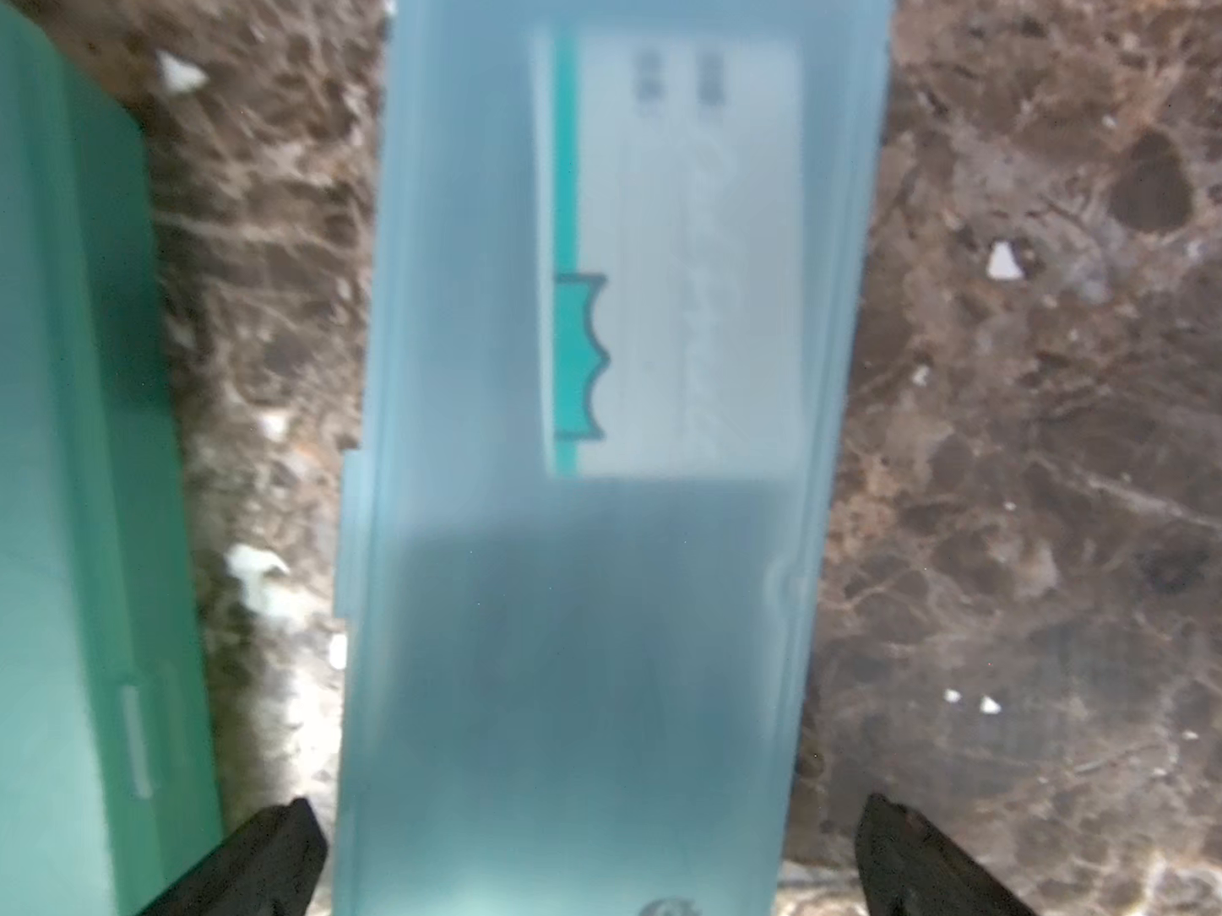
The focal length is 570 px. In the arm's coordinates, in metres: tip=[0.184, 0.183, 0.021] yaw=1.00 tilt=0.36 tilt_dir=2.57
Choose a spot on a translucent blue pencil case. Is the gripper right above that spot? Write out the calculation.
Translucent blue pencil case: pixel (635, 136)
Where the gripper would land: (583, 769)
Gap right in the picture ≈ 0.008 m
Gap up in the picture ≈ 0.100 m
Picture right, in the arm's axes = (cos(yaw), sin(yaw)) = (cos(1.00), sin(1.00)) = (0.540, 0.841)
Picture up, in the arm's axes = (-sin(yaw), cos(yaw)) = (-0.841, 0.540)
Move = gap right * picture right + gap up * picture up = 0.008 * (0.540, 0.841) + 0.100 * (-0.841, 0.540) = (-0.080, 0.061) m
New position = tip + move = (0.184, 0.183) + (-0.080, 0.061) = (0.104, 0.244) m
Distance to move = sqrt((-0.080)^2 + 0.061^2) = 0.101 m
Lined up (within 0.02 m)? 0.101 >= 0.02, so no
